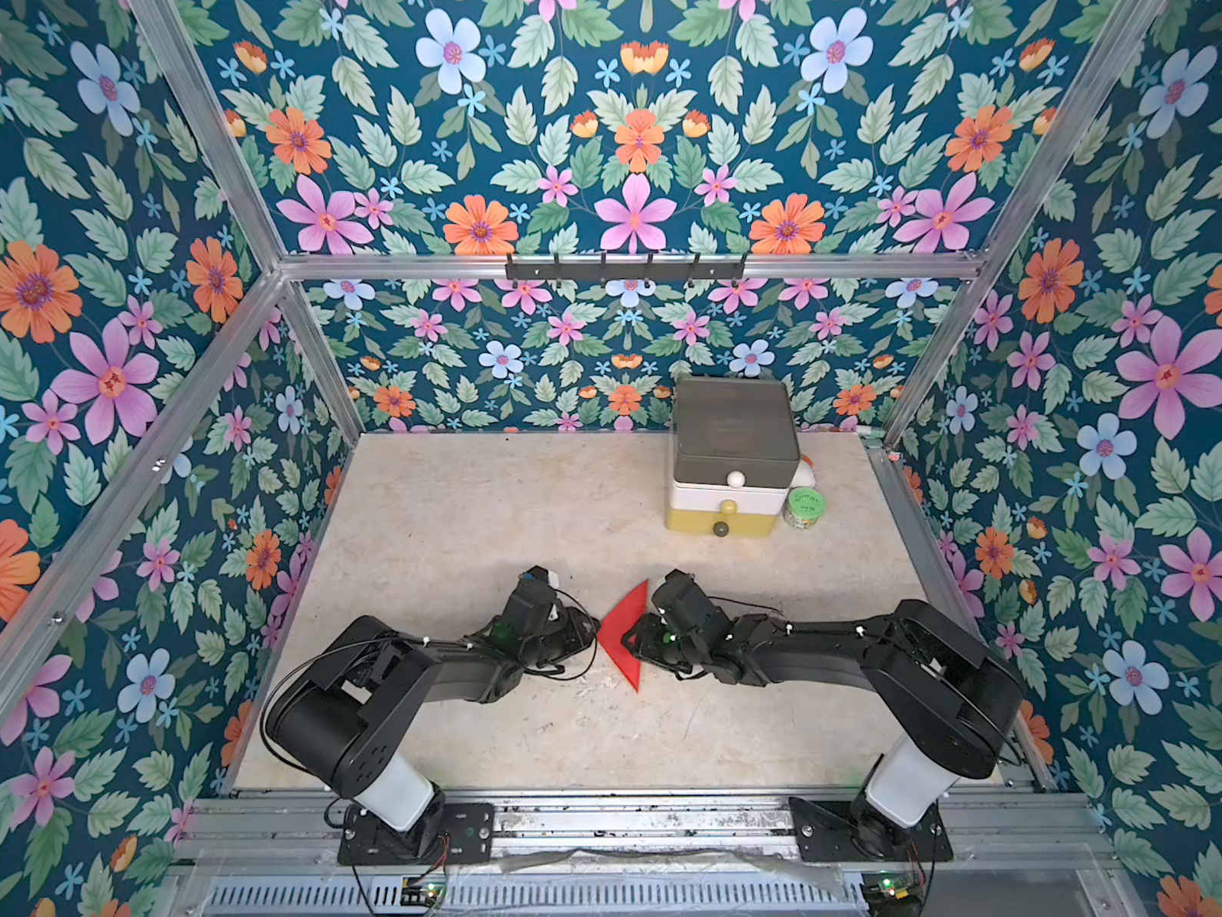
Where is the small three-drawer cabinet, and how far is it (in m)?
(735, 451), 0.918 m
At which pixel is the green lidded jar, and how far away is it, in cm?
(804, 507), 104.5 cm
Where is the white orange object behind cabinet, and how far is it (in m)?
(806, 474), 1.104 m
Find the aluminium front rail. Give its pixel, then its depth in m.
(231, 839), 0.765 m
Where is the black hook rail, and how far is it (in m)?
(648, 270), 0.936 m
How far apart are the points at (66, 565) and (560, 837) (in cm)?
66.0
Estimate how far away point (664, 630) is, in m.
0.810
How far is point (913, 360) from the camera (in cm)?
111.3
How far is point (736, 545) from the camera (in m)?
1.038
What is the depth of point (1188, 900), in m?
0.652
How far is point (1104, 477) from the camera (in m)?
0.758
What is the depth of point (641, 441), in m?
1.213
